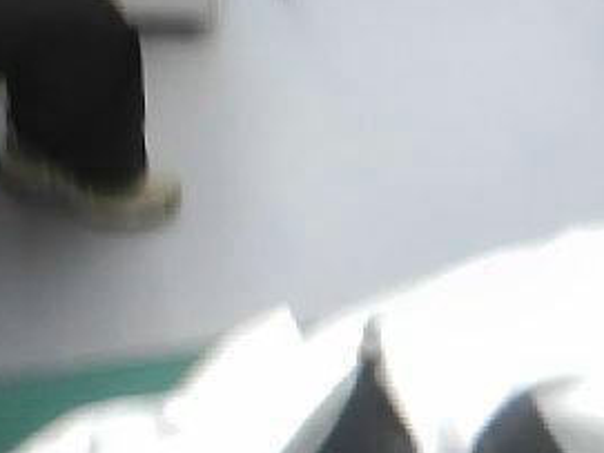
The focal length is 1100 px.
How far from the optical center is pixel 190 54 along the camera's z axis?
2.12 m

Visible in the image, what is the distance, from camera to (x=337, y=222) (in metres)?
1.82

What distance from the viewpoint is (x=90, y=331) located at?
1.67 meters

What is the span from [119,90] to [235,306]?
390mm

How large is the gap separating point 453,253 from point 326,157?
0.30 meters

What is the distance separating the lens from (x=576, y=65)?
2.12 meters

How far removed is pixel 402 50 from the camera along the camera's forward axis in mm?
2148

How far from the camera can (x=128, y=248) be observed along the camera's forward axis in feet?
5.85

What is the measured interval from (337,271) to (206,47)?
618mm

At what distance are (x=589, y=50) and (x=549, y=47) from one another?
0.08m

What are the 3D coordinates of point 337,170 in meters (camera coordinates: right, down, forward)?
(0.061, -0.096, 1.911)

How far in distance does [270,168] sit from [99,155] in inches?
14.12

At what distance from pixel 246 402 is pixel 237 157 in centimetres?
140.0

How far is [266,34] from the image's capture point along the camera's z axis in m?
2.17

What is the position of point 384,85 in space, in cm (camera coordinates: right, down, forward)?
(15.5, -26.6, 207.0)

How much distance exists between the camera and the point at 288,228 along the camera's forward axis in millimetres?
1815

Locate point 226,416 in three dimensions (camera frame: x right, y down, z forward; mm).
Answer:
(-35, 90, 542)

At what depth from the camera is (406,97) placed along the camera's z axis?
2.05 meters
